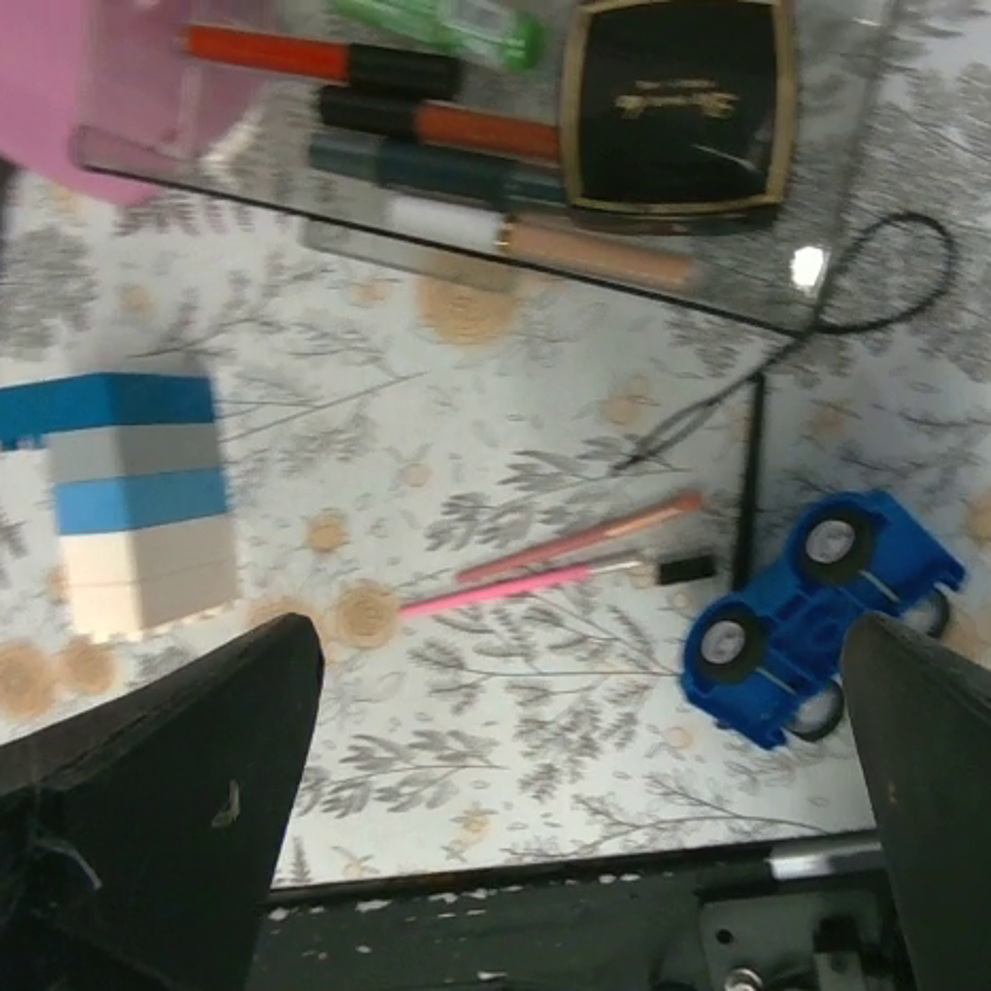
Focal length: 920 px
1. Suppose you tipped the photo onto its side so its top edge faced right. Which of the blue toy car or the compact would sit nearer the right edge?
The compact.
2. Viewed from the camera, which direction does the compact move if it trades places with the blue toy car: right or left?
Right.
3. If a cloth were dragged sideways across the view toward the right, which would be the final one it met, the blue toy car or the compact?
The blue toy car.
